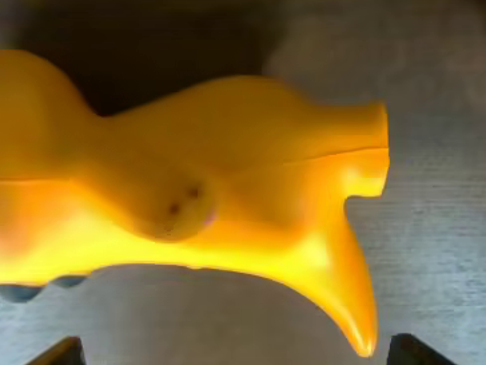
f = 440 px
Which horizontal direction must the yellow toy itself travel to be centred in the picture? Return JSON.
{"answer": "right"}
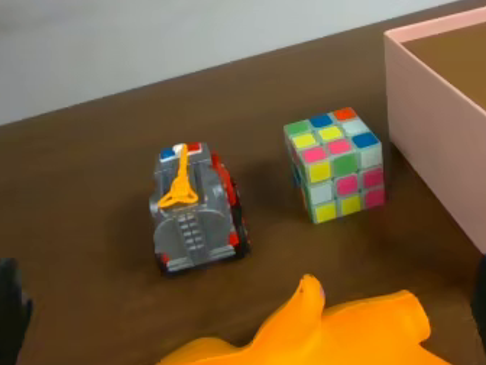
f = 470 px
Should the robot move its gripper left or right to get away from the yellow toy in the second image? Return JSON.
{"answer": "left"}
